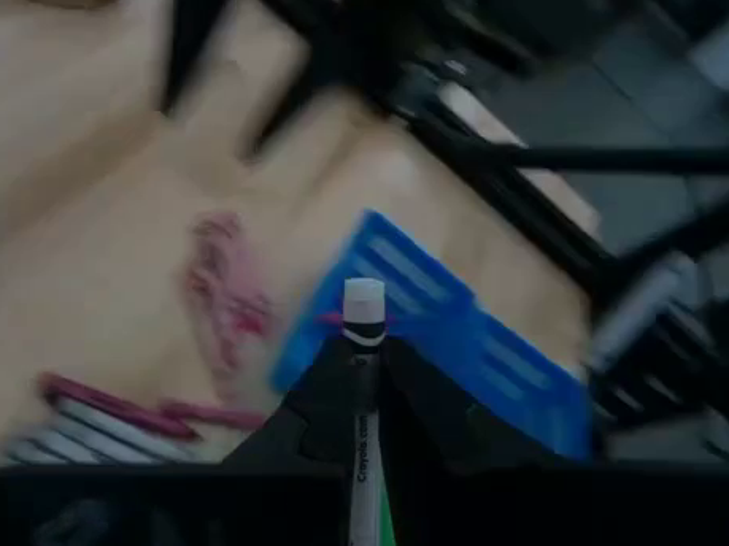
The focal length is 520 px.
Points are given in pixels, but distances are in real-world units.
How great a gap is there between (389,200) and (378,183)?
0.83 inches

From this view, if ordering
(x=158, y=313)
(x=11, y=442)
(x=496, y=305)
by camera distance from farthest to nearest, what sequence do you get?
(x=496, y=305), (x=158, y=313), (x=11, y=442)

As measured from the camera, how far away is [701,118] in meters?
3.45

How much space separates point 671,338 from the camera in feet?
2.11

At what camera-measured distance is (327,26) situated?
16.3 centimetres

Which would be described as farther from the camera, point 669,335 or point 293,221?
point 669,335

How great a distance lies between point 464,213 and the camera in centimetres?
56.6

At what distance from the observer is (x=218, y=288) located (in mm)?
339

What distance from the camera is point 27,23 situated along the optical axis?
14.10 inches

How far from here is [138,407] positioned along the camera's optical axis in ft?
0.90

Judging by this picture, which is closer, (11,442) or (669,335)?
(11,442)

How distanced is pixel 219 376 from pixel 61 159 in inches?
7.04

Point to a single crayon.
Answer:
(366, 403)

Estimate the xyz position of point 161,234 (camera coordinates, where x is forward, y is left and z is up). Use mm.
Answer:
(339, 139, 27)

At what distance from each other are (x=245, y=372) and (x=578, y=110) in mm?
2903

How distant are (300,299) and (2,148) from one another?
0.22m

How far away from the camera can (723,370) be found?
66.7cm

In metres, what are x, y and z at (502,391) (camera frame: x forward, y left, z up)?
(0.445, -0.115, -0.100)
